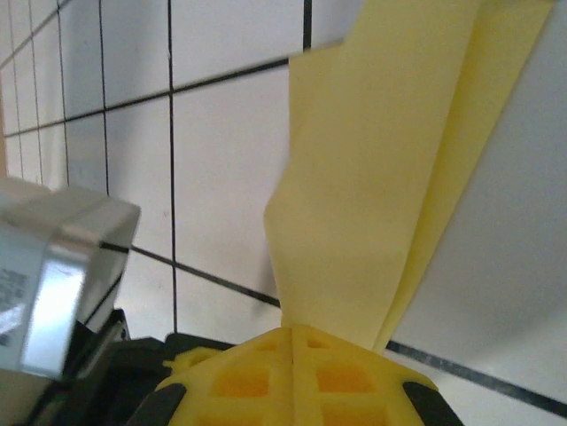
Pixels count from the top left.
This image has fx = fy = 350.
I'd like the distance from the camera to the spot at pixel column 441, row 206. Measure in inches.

It's roughly 4.0 in from the lens.

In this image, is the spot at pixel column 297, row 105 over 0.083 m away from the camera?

Yep

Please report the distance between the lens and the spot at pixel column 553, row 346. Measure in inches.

Maybe 3.4 in.

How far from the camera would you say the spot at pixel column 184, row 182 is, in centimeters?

Roughly 19.6 cm from the viewpoint.

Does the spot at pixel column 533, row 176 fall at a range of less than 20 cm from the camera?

Yep

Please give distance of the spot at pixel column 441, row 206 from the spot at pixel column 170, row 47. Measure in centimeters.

About 17.3 cm, straight-line.

